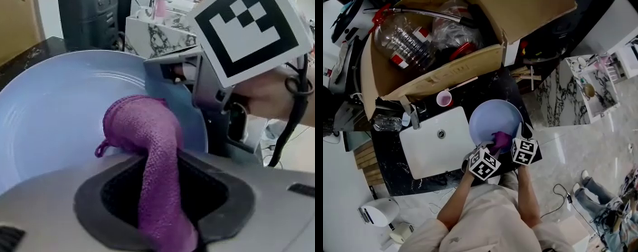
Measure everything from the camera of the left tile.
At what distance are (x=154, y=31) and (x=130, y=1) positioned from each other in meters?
0.728

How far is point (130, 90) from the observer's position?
20.8 centimetres

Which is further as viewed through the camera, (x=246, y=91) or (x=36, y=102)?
(x=36, y=102)

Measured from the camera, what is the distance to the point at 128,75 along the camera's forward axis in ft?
0.698

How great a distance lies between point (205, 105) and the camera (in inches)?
4.73

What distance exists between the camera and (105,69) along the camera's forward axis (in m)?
0.206

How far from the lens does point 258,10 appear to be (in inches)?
2.06

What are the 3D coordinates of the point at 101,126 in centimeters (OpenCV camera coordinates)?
(-7.6, 0.3, 18.1)

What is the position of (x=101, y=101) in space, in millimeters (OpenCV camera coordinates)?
(-84, -34, 194)

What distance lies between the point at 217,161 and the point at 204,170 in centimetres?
1.5

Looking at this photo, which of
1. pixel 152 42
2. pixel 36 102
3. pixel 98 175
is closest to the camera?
pixel 98 175

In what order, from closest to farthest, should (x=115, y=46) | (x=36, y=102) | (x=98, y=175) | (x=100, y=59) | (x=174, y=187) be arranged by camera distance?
1. (x=98, y=175)
2. (x=174, y=187)
3. (x=36, y=102)
4. (x=100, y=59)
5. (x=115, y=46)

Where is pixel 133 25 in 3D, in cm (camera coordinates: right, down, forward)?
(-12.7, -49.5, 55.8)

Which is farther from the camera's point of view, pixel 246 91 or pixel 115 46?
pixel 115 46

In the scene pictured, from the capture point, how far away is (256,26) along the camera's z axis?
5.9 cm

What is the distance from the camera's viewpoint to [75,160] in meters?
0.160

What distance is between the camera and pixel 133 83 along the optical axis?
212 millimetres

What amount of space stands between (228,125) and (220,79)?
0.065 metres

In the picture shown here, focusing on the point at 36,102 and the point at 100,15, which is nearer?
the point at 36,102

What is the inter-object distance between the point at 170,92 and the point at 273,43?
0.145 meters

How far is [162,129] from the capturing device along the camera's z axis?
0.331 ft

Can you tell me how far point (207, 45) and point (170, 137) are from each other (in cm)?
7.3

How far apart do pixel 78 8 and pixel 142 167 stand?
0.850 metres
